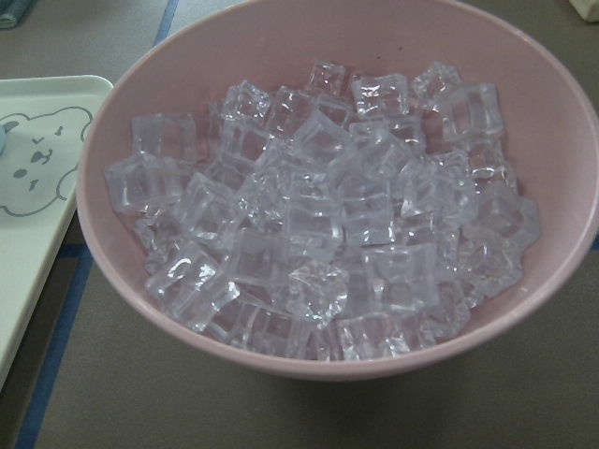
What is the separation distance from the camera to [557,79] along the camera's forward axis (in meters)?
0.179

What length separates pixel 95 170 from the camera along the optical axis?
7.14 inches

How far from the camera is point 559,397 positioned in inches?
7.78

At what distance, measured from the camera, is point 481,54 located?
0.679ft

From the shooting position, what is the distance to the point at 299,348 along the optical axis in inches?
6.19

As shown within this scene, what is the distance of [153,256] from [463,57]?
6.81 inches

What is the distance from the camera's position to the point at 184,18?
400 millimetres

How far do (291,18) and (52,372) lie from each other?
22.6cm

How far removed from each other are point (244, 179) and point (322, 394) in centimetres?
11.0

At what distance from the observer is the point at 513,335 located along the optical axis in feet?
0.705

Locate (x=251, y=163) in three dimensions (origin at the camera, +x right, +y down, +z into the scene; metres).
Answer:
(-0.025, -0.033, 0.222)

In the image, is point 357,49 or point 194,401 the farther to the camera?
point 357,49

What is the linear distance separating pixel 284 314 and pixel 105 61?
1.047 ft

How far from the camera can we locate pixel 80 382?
220mm

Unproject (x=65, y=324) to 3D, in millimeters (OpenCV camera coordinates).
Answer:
(-128, 53, 239)

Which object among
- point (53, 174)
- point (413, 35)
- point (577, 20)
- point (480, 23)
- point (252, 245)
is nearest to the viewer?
point (252, 245)

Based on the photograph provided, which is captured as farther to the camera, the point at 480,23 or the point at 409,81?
the point at 409,81

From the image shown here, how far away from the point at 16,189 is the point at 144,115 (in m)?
0.151

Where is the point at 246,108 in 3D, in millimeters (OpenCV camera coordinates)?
(-28, -63, 232)

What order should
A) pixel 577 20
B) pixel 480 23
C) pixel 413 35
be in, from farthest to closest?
pixel 577 20, pixel 413 35, pixel 480 23

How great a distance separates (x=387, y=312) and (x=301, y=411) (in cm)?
7.6

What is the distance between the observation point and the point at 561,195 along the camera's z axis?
0.171 metres
